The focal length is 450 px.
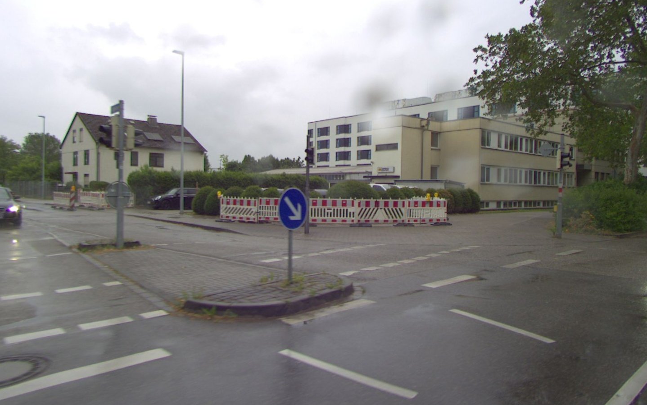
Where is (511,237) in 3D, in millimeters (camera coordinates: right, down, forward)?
(6145, 1105, 14940)

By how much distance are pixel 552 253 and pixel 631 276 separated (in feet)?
10.4

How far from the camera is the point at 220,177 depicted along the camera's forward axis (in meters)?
34.7

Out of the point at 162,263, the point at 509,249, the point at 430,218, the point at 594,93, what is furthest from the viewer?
the point at 594,93

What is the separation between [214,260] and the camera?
29.9 feet

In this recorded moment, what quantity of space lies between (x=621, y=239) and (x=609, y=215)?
3561 mm

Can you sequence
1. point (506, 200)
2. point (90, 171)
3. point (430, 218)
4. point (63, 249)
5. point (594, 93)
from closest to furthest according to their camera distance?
point (63, 249), point (430, 218), point (594, 93), point (506, 200), point (90, 171)

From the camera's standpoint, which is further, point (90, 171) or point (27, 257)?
point (90, 171)

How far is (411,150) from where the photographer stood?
118 feet

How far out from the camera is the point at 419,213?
75.6ft

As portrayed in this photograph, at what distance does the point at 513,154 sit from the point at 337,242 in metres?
31.3

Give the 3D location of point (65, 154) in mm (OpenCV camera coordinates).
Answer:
(-33477, -6059, 56433)

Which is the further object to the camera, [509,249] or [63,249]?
[509,249]

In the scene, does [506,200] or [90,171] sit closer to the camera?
[506,200]

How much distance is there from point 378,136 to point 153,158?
1372 inches

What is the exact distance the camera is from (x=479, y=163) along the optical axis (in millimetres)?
36019

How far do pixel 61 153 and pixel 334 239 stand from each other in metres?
56.4

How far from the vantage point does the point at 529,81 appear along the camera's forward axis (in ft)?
75.6

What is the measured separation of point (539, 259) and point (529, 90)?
16.1 metres

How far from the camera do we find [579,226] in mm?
18033

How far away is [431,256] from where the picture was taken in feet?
34.0

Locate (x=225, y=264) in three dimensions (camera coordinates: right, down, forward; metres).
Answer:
(-1.94, 1.17, 8.82)

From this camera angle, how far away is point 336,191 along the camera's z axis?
2118 cm
